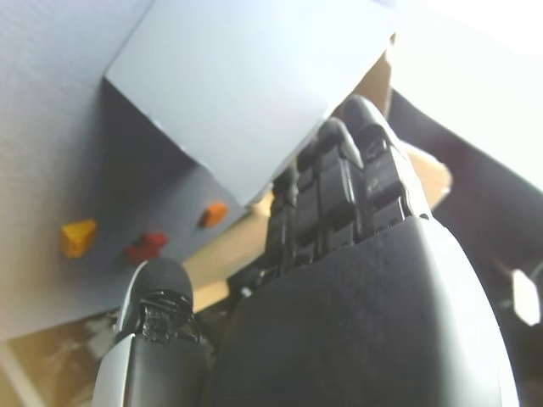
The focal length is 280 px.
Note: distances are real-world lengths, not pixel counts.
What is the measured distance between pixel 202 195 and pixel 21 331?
0.290m

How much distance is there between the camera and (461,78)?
0.365 m

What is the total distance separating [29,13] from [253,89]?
14.1cm

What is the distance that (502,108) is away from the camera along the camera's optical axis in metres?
0.368

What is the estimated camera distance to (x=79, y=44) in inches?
7.55

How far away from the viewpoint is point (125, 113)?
10.03 inches

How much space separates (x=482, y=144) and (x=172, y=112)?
1.488 ft

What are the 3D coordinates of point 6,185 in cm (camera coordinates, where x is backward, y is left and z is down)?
(-21.8, 22.7, -2.5)

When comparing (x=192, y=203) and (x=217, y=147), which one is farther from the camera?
(x=192, y=203)

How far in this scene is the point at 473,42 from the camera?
0.317 meters

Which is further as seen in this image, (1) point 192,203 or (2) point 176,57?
(1) point 192,203

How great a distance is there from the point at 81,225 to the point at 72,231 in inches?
0.44

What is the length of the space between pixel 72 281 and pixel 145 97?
0.949ft

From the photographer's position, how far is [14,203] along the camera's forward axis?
233mm

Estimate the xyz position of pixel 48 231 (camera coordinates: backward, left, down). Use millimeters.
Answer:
(-278, 244, 15)

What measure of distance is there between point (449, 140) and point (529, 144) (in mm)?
110

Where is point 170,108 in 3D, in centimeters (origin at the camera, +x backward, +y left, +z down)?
(-19.6, 8.5, -7.6)

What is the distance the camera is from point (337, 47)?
165 millimetres

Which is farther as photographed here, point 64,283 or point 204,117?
point 64,283

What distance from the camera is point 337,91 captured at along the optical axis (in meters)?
0.163

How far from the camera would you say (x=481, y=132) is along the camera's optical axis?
419mm
